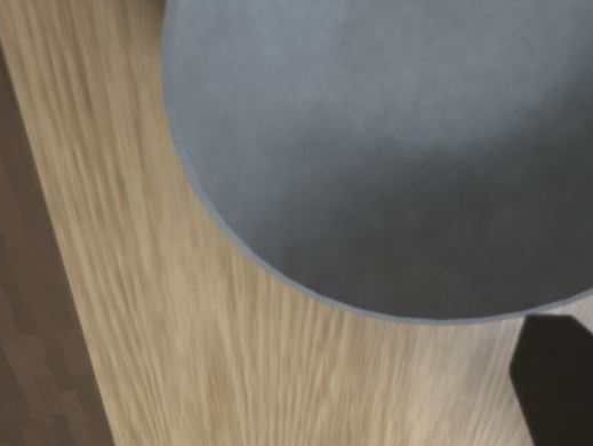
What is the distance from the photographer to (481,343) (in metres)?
0.288

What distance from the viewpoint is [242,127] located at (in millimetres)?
192

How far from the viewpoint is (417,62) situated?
7.83 inches

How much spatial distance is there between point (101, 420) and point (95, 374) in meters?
1.169

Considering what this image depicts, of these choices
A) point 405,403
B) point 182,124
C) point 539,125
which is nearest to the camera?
point 182,124

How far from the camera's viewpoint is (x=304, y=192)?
8.35 inches

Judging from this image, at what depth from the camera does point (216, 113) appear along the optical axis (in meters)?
0.182

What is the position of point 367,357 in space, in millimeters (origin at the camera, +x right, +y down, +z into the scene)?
(35, 66, 296)

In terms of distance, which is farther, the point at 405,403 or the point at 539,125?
the point at 405,403

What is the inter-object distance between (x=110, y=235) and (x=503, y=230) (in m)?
0.157

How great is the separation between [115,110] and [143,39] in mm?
30

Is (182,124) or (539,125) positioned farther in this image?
(539,125)

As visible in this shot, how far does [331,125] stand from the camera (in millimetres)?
212

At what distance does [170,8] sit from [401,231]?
4.61 inches

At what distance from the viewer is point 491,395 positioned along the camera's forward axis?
1.025ft

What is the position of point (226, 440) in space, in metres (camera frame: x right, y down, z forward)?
(-0.039, 0.122, 0.341)

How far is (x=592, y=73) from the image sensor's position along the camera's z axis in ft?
0.653
